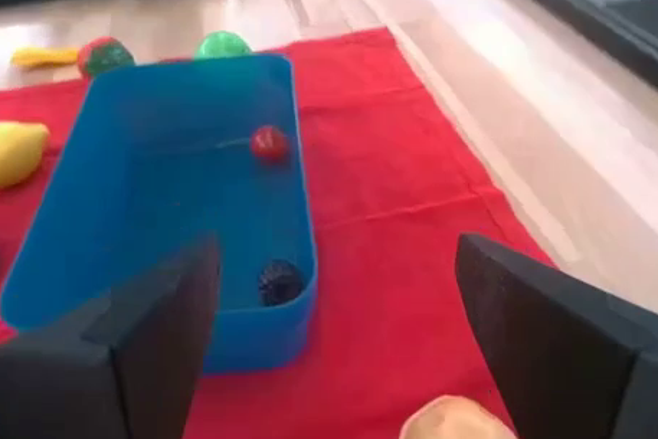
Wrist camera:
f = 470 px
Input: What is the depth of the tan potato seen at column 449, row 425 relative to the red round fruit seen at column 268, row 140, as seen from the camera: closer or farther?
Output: closer
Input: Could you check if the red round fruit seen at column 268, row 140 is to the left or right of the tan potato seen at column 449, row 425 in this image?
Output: left
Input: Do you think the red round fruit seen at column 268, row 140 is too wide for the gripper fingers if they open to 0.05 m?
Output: no
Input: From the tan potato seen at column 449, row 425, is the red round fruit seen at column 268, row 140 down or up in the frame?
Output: up
